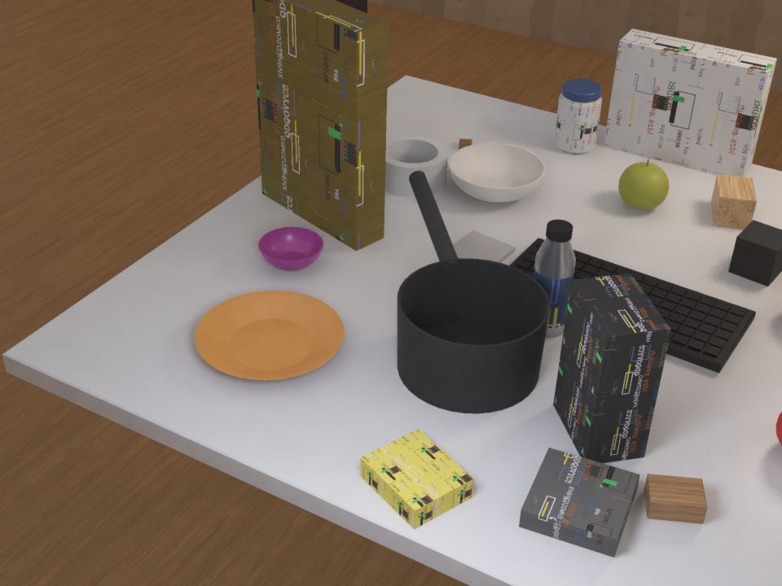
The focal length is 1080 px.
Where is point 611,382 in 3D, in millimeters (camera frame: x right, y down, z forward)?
(217, 88, 1064)

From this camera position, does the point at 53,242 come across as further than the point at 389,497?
Yes

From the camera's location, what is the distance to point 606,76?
4.153 meters

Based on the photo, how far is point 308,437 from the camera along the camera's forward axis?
1.152m

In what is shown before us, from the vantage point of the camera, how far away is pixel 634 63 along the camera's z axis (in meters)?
1.629

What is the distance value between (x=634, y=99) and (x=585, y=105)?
0.257ft

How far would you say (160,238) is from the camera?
3.125 m

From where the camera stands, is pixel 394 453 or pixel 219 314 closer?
pixel 394 453

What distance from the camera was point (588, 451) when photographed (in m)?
1.113

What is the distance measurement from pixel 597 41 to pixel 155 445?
270.2 centimetres

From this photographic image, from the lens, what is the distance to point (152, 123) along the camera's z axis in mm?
3735

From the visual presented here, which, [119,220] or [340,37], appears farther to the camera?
[119,220]

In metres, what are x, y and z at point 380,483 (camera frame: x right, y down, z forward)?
(-0.011, 0.190, 1.074)

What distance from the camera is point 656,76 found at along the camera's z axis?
162.2 centimetres

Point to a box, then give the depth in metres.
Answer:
(610,367), 1.052 metres

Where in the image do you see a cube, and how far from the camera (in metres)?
[757, 253], 1.394 metres

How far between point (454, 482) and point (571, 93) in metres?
0.788

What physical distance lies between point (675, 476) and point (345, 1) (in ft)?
6.165

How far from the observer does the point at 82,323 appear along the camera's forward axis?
51.53 inches
